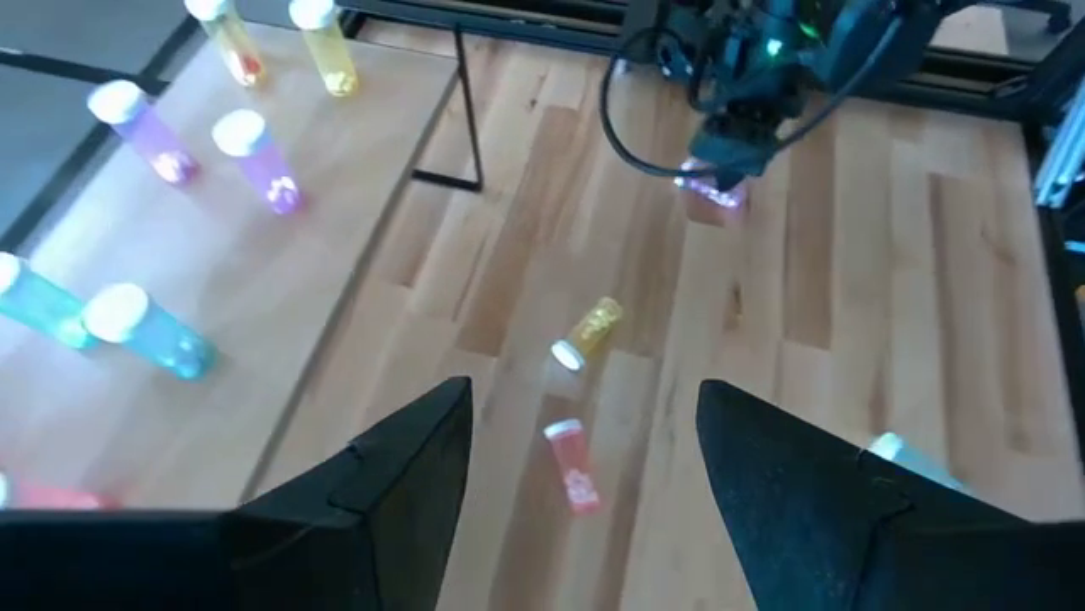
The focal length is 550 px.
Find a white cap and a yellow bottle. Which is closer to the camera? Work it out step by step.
White cap: at (114, 313), depth ≈ 24.3 cm
Yellow bottle: at (317, 28), depth ≈ 34.0 cm
Depths: 24.3 < 34.0
Closer: white cap
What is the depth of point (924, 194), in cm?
51.7
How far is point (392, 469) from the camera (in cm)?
6.8
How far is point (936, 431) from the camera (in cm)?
41.7
